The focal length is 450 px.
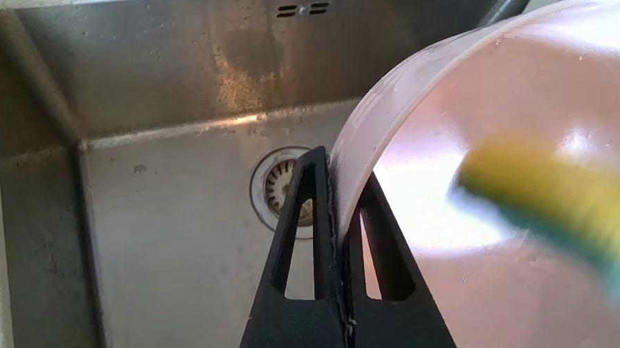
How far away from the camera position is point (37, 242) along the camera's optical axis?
0.318 meters

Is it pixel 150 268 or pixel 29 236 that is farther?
pixel 150 268

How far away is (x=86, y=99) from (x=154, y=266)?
0.602ft

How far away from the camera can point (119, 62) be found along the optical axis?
41.9 cm

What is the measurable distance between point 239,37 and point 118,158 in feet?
0.647

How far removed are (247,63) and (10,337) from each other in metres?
0.330

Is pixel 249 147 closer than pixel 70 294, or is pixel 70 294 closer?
pixel 70 294

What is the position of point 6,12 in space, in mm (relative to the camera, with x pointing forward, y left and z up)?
(335, 231, 123)

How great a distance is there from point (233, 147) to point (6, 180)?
279 mm

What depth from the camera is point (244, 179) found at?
52.8cm

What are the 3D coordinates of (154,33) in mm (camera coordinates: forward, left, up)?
(404, 140, 126)

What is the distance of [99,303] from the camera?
44.1 centimetres

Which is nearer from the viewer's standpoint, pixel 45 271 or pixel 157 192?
pixel 45 271

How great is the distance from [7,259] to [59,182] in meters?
0.174

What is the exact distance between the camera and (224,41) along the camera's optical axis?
438 mm

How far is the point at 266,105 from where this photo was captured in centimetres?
55.2

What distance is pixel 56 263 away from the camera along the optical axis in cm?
35.1

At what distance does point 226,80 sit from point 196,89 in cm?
3.4

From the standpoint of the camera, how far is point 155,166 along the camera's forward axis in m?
0.510

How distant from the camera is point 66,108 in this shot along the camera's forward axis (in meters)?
0.442

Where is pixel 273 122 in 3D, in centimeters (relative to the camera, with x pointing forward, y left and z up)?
(56.5, 4.6, 6.4)
